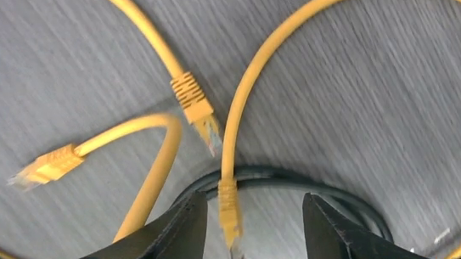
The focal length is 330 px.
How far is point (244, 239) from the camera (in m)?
0.192
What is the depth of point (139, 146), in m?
0.180
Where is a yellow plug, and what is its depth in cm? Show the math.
Position in the image: (50, 166)
Edges: (40, 156), (50, 181)
Span in pixels = sqrt((50 - 40)**2 + (181 - 156)**2) = 27 px
True span ~ 1.4 cm
Depth = focal length * true span / span in pixels = 330 * 1.4 / 27 = 17.1 cm
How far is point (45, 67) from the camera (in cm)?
17.2
